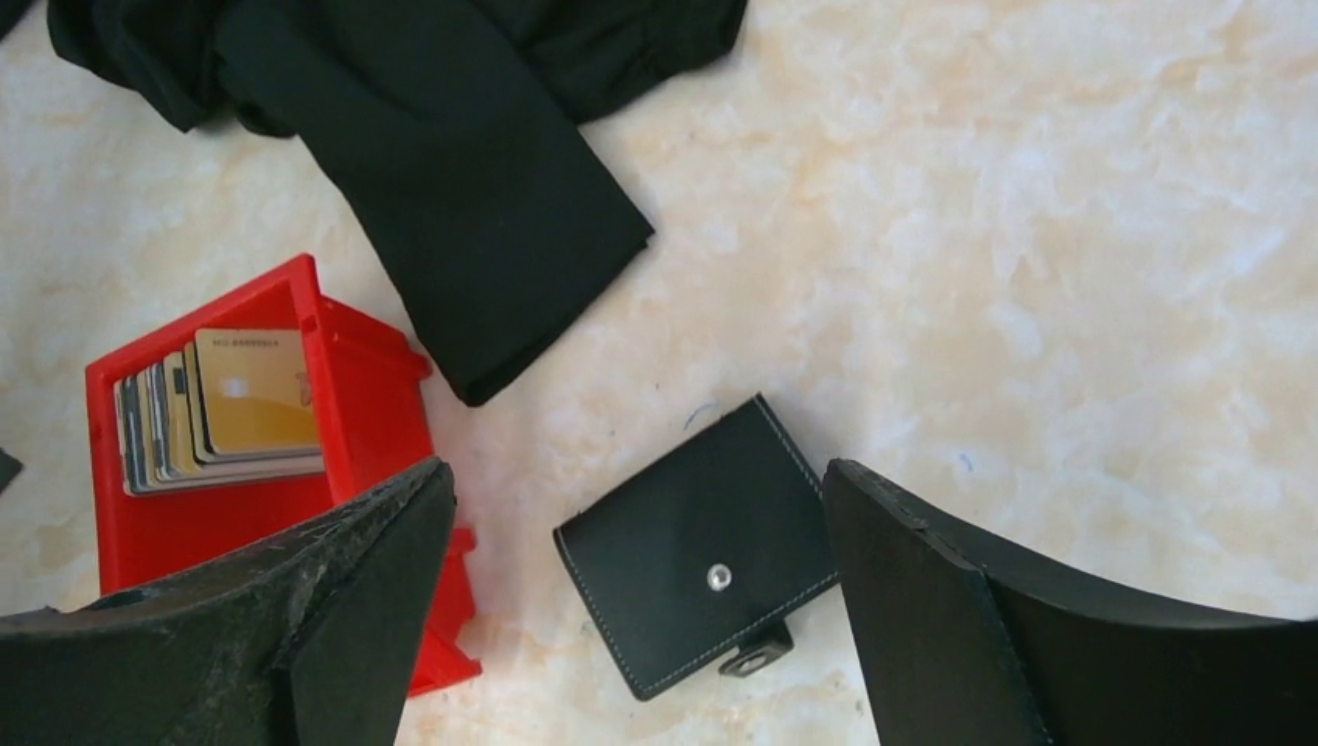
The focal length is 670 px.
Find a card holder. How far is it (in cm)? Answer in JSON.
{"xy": [700, 544], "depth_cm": 26.1}
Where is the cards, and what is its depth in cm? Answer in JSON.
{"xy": [224, 407], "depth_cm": 27.1}
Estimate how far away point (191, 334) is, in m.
0.283
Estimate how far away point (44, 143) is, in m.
0.472
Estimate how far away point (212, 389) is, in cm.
27.1
